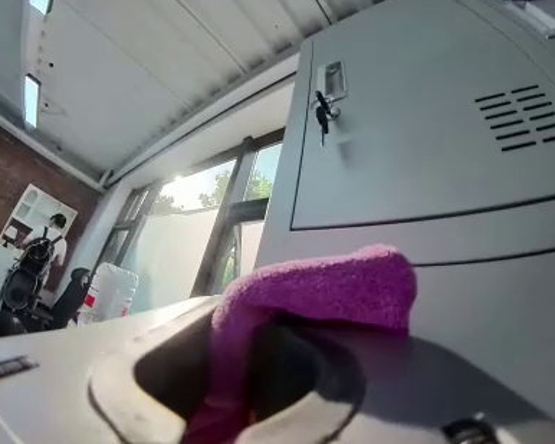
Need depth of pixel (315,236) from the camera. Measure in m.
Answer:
0.180 meters.
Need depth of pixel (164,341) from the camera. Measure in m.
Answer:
0.063 meters.
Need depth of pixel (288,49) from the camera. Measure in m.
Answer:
1.224 meters.
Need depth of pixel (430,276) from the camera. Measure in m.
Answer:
0.122 meters.
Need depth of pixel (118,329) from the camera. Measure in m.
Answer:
0.064 meters.
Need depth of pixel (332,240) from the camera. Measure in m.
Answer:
0.170 meters.
